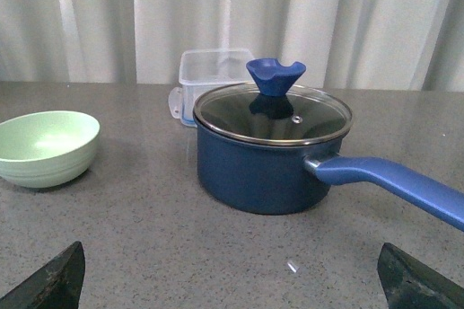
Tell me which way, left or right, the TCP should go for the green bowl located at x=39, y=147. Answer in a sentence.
Aligning the TCP with the green bowl requires a shift to the left.
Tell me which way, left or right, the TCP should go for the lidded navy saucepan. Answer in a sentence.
Aligning the TCP with the lidded navy saucepan requires a shift to the right.
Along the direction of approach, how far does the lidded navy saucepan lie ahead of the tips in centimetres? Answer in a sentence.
Ignoring sideways offset, the lidded navy saucepan is ahead of the fingertips along the approach axis by 22.3 cm.
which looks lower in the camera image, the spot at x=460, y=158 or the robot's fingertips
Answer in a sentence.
In the camera image, the robot's fingertips appear lower than the spot at x=460, y=158.
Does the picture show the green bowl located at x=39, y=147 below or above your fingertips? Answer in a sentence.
In the picture, the green bowl located at x=39, y=147 is above the fingertips.
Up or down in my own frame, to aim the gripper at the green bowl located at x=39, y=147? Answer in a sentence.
For pointing at the green bowl located at x=39, y=147, the required vertical shift in the tool frame is down.
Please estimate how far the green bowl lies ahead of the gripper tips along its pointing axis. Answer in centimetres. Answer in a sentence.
Counting only the direction the gripper points, the green bowl is ahead of the jaw tips by 35.1 cm.
